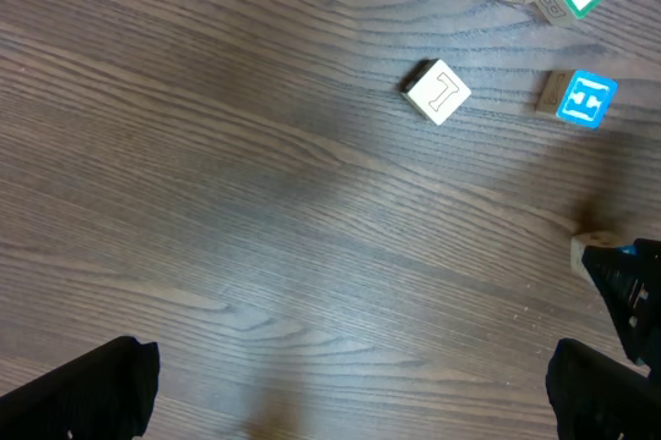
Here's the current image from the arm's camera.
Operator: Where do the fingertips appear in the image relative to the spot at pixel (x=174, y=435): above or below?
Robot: In the image, the fingertips are above the spot at pixel (x=174, y=435).
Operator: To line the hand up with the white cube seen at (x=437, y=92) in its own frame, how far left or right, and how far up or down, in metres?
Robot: Move the gripper 0.064 metres to the right and 0.034 metres up.
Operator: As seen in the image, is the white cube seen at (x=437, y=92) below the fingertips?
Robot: No.
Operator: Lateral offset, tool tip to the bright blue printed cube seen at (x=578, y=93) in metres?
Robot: 0.154 metres to the right or so.
